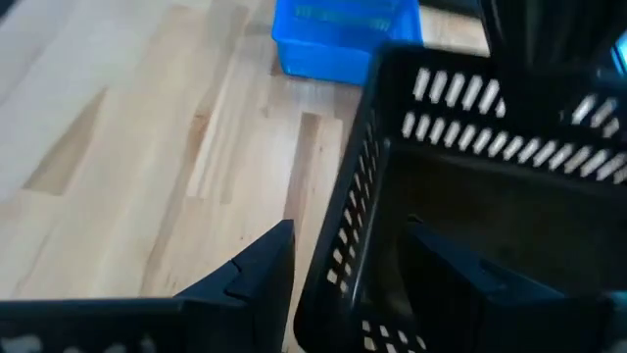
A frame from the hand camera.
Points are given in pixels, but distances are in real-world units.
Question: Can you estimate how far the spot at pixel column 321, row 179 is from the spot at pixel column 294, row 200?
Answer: 34 mm

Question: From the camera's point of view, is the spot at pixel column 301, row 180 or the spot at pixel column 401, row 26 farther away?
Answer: the spot at pixel column 401, row 26

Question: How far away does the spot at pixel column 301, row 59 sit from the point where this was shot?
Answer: 322 mm

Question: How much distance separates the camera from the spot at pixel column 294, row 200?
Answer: 290 mm

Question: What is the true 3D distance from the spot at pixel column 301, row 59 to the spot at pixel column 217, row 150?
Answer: 124 mm

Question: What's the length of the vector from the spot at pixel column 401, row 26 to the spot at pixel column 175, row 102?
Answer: 263 mm

